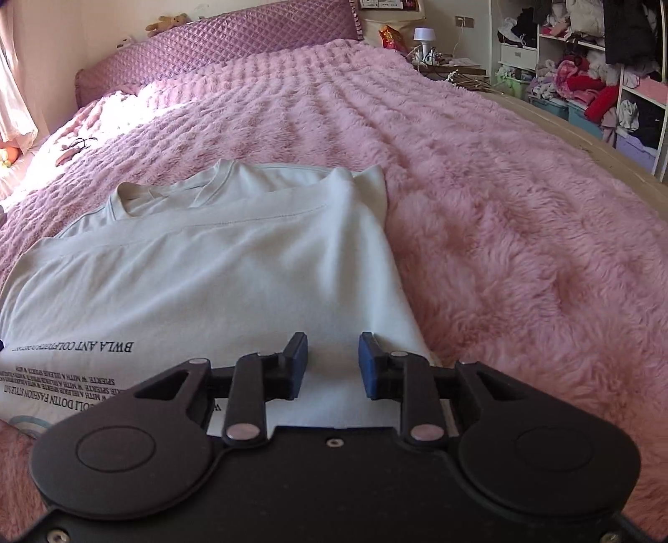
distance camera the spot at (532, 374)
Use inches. 4.6 inches
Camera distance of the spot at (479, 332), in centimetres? 14.4 centimetres
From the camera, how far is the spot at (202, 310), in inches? 6.7 inches
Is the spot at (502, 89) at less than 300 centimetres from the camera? Yep
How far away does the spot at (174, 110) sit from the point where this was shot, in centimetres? 95.7 centimetres
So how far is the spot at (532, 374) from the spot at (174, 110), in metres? 1.287 metres
